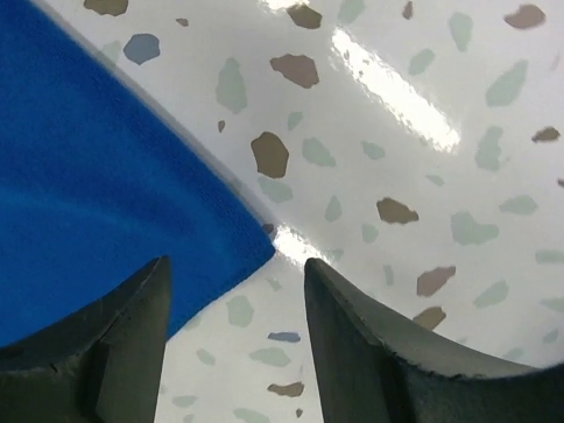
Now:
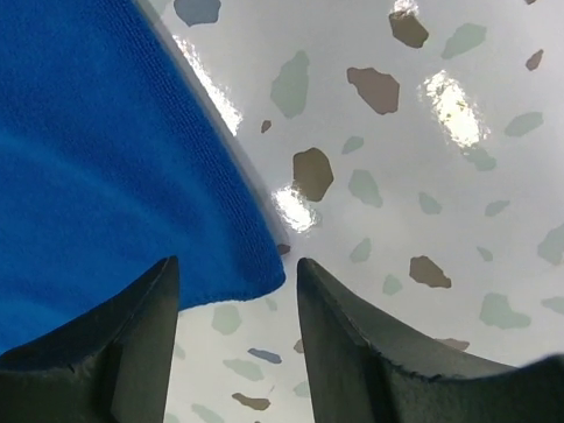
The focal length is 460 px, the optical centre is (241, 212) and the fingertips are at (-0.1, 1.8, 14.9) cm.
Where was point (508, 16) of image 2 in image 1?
out of view
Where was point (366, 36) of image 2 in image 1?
[275, 31]
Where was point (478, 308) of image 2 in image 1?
[449, 231]
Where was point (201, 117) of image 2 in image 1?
[166, 130]
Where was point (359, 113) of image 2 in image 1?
[291, 92]
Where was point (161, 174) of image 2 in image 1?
[148, 189]
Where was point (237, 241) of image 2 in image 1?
[224, 226]
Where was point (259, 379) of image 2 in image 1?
[286, 363]
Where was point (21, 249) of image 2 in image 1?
[47, 297]
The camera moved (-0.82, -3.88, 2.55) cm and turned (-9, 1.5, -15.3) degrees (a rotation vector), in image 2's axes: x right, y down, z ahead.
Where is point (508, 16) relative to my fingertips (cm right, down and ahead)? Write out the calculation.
Match in image 1: out of view, so can't triangulate
Estimated depth ≈ 13.6 cm
Right of the camera = (x - centre x) · depth / focal length = (508 - 241) · 13.6 / 460 = 7.9 cm
Down from the camera = (y - centre y) · depth / focal length = (16 - 212) · 13.6 / 460 = -5.8 cm
From the fingertips = (right, down, depth) - fingertips = (7.9, -5.8, 13.6) - (-0.1, 1.8, 14.9) = (8.0, -7.6, -1.3) cm
Is that point where the fingertips would close? no
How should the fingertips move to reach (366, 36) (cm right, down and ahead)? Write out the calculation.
Match in image 1: (275, 31)
Lens distortion: small
With the camera's turn undone = (275, 31) rotated by (9, -1.5, 15.3) degrees = (325, -42)
Parallax in y = -42 - 36 = -78 px
Pixels from centre = -42 - 212 = -254 px
Depth = (focal length · move down - pixels from centre · move ahead) / parallax = (460 · (-3.88) - (-254) · 2.55) / (-78) = (-1784.8 - (-647.7)) / (-78) = -1137.1 / (-78) = 14.6 cm
Right of the camera = (x - centre x) · depth / focal length = (366 - 241) · 14.6 / 460 = 4.0 cm
Down from the camera = (y - centre y) · depth / focal length = (36 - 212) · 14.6 / 460 = -5.6 cm
From the fingertips = (right, down, depth) - fingertips = (4.0, -5.6, 14.6) - (-0.1, 1.8, 14.9) = (4.1, -7.4, -0.3) cm
Is that point where the fingertips would close? no
